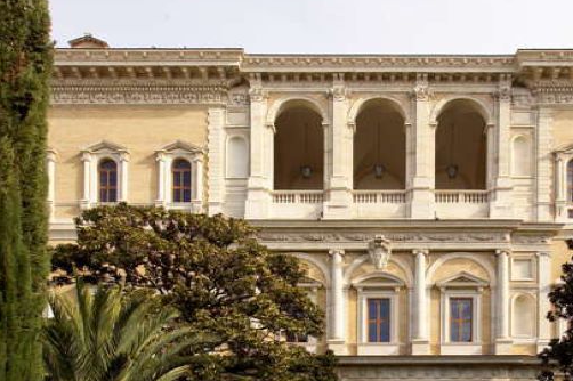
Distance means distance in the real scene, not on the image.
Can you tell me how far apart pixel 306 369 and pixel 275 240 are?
8.28 meters

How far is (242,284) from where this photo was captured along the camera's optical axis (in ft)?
88.4

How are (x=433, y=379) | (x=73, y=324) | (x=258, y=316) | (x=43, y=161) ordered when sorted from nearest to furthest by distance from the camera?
(x=43, y=161) → (x=73, y=324) → (x=258, y=316) → (x=433, y=379)

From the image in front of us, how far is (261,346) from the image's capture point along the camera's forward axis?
26.6 meters

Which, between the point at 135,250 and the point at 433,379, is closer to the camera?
the point at 135,250

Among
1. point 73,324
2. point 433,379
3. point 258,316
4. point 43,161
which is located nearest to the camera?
point 43,161

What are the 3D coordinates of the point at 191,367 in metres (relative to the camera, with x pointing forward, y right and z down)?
(25.85, -2.70, 5.07)

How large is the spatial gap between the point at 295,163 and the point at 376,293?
9232 millimetres

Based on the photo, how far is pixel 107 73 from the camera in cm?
3682

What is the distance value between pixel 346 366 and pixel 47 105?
22.8 m

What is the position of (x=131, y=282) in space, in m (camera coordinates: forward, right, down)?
(27.48, -4.62, 2.77)

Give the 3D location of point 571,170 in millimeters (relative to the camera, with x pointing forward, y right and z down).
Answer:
(35289, 11478, -824)

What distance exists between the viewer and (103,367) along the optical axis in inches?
721

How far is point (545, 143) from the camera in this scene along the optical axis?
35191mm

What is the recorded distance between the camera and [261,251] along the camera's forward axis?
28.2 metres

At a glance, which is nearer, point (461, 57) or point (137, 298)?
point (137, 298)

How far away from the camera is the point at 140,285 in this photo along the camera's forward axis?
90.6ft

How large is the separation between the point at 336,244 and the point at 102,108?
36.0 ft

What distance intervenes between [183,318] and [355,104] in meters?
13.4

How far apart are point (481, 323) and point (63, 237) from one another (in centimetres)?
1662

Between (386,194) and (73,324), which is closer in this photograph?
(73,324)

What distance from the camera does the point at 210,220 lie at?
27893mm

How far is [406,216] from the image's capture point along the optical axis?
3543 centimetres
